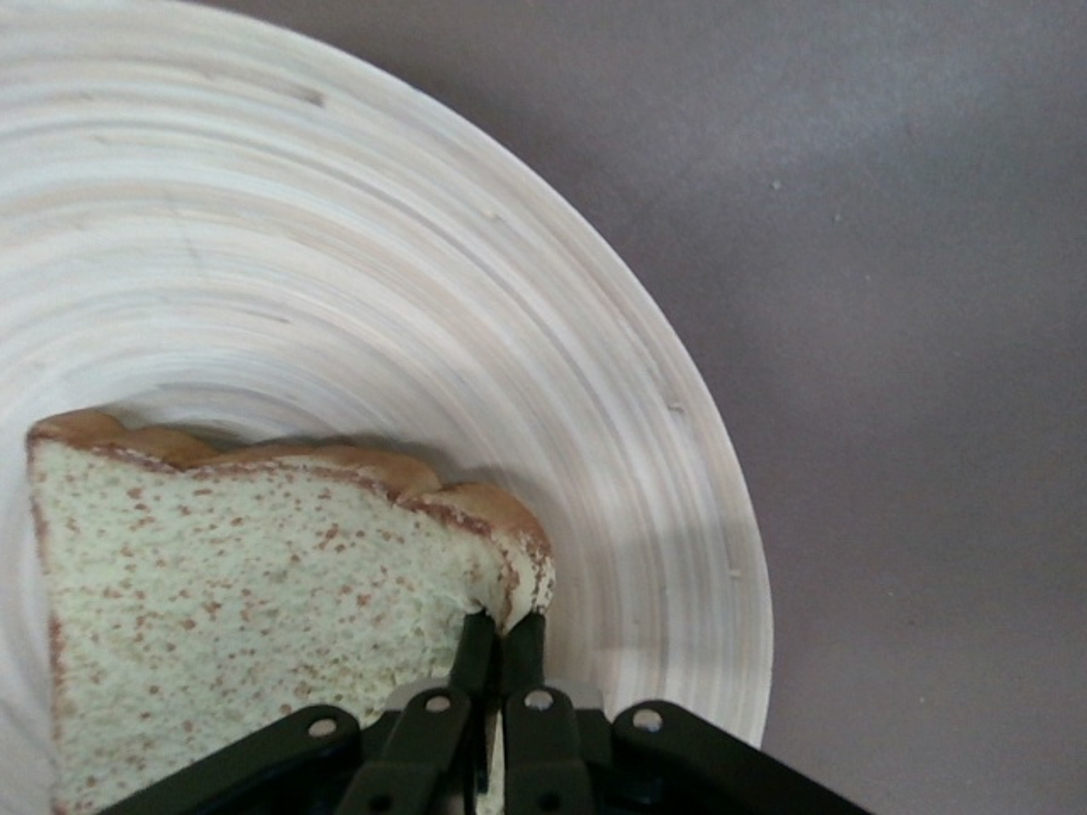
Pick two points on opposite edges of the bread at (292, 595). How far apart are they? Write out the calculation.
True size ≈ 13.0 cm
Endpoints: (50, 615), (554, 574)
Size in the image = √((554 - 50)² + (615 - 574)²) = 506 px
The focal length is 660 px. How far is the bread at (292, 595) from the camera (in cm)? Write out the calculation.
Depth = focal length × true size / size in the image = 660 × 13.0 / 506 = 17.0 cm
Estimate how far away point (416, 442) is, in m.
0.173
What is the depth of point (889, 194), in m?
0.173
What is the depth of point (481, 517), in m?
0.154
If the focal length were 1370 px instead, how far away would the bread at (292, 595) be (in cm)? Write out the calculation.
Depth = focal length × true size / size in the image = 1370 × 13.0 / 506 = 35.2 cm
